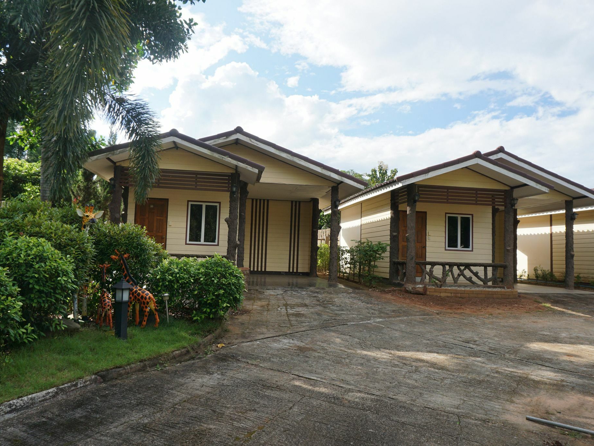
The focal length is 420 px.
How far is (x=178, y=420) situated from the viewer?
356 cm

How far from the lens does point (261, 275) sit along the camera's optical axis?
622 inches

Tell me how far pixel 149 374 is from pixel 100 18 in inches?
250

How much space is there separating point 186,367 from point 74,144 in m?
7.06

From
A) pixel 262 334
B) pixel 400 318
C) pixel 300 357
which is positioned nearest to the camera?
pixel 300 357

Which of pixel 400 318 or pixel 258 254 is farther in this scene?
pixel 258 254

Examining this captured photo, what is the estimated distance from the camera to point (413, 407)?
160 inches

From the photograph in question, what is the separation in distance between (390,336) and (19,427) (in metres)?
5.38

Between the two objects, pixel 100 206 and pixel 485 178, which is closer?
pixel 485 178

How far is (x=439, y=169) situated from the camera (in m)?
12.3

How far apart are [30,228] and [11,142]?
14.4 meters

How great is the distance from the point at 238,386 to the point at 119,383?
1.28m

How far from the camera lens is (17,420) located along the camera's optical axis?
351 cm

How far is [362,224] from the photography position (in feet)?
60.2

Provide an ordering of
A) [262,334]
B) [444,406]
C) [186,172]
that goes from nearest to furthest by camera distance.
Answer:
[444,406] < [262,334] < [186,172]

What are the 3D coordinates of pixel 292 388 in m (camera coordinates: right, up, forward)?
(-0.05, -1.75, 4.44)

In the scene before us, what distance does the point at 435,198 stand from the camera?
1306 cm

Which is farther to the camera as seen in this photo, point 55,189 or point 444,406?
point 55,189

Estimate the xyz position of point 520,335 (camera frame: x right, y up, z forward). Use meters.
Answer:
(4.07, -2.04, 7.68)

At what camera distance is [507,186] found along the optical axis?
13.4m

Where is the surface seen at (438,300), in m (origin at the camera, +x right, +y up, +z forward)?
(3.89, -2.13, 11.61)

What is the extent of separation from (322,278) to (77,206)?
34.3 ft

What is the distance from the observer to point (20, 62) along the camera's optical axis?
12.0 m
